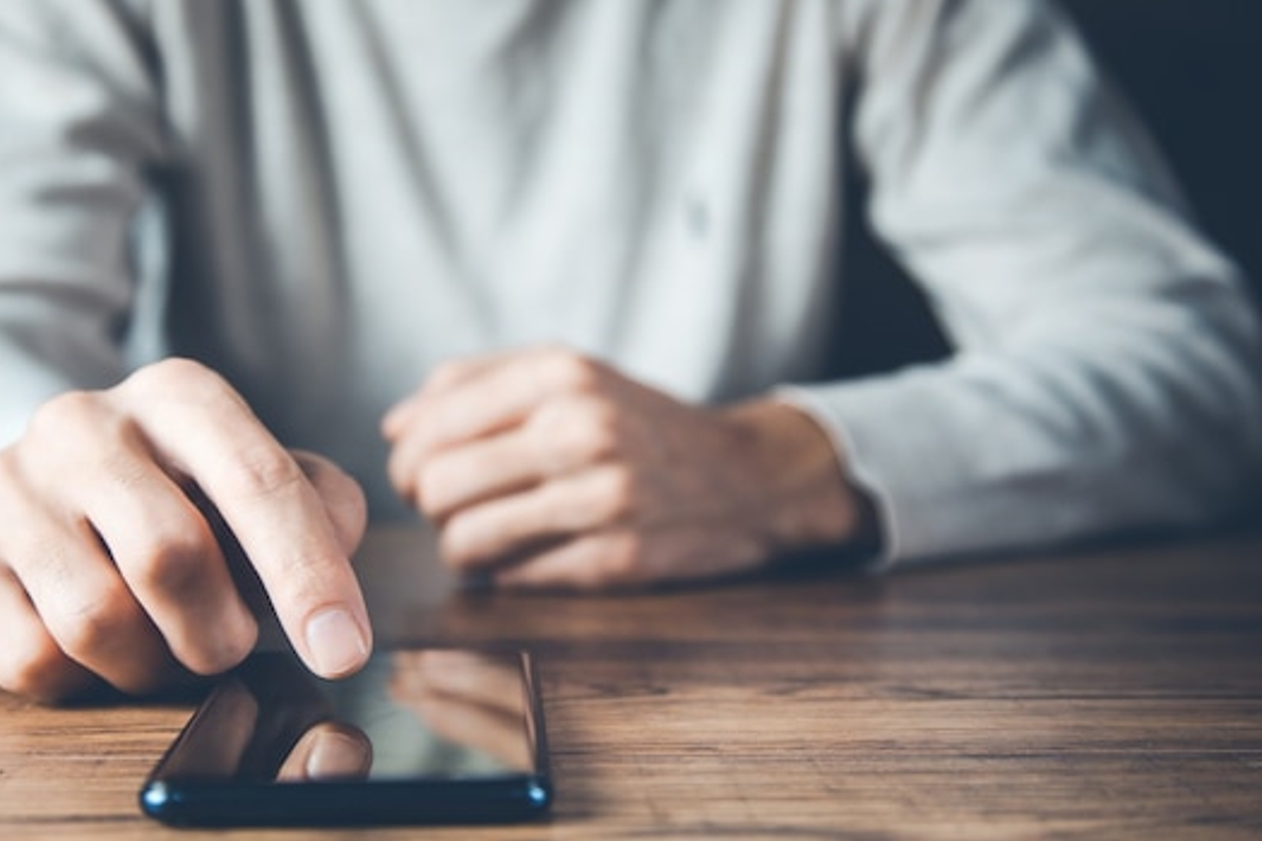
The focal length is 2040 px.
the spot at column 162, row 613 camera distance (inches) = 16.7
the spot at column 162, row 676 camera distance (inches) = 17.3
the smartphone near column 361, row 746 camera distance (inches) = 15.3
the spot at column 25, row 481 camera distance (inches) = 17.7
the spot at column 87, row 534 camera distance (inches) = 17.2
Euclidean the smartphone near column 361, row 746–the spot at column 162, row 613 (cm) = 6.2
